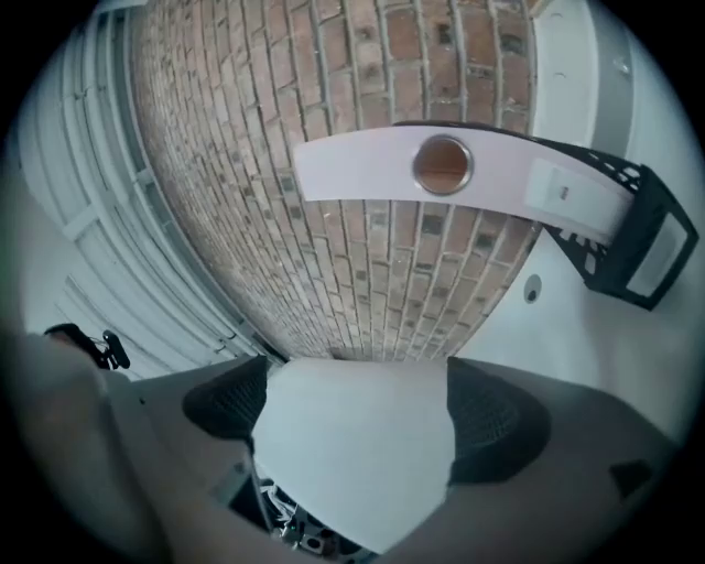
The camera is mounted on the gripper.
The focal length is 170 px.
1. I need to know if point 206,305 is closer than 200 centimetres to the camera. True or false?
true
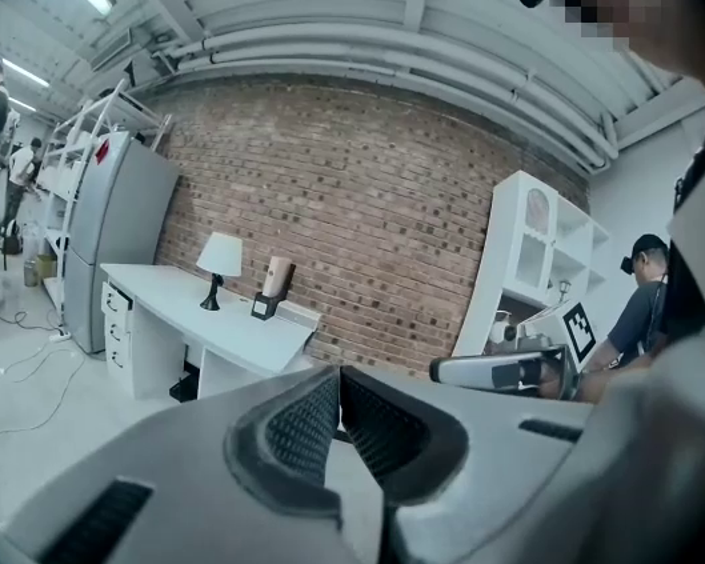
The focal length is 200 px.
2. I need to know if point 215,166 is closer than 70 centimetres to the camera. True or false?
false
